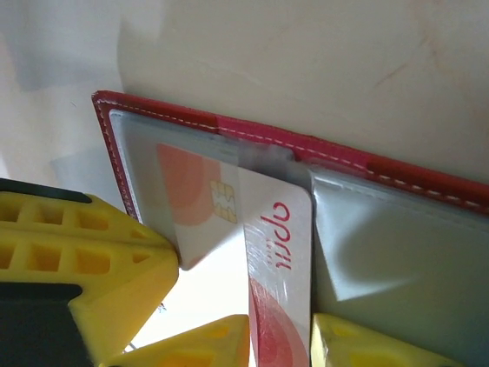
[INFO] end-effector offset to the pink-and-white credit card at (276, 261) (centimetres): 0.1 to the left, then 2.2 up, then 0.2 forward
